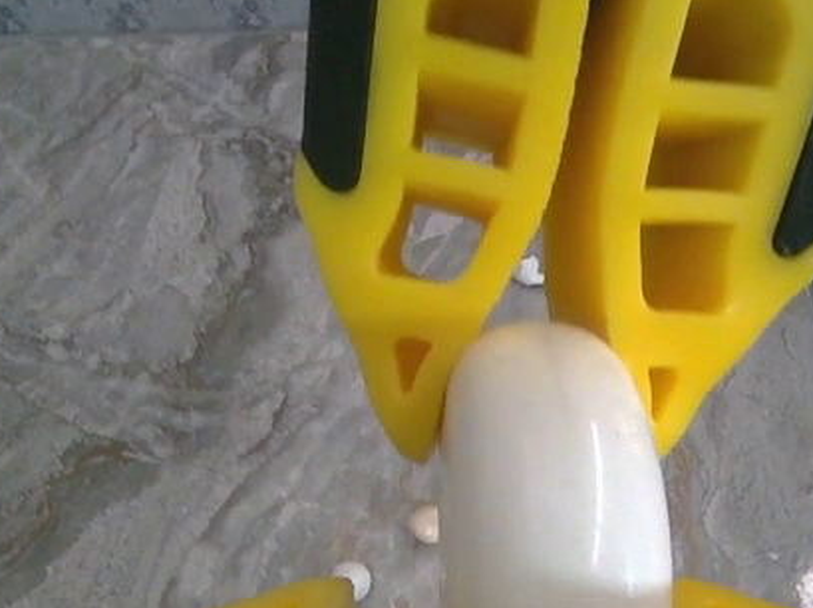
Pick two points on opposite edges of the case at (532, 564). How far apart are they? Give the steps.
True size ≈ 2.0 cm
Endpoints: (444, 572), (670, 554)
Size in the image = √((670 - 444)² + (572 - 554)²) = 227 px
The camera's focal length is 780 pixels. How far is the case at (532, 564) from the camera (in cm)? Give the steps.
Distance from the camera = focal length × true size / size in the image = 780 × 2.0 / 227 = 6.9 cm
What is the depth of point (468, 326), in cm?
8.4
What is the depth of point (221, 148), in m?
0.523
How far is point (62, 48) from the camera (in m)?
0.623
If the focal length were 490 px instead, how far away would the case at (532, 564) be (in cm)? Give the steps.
Distance from the camera = focal length × true size / size in the image = 490 × 2.0 / 227 = 4.3 cm
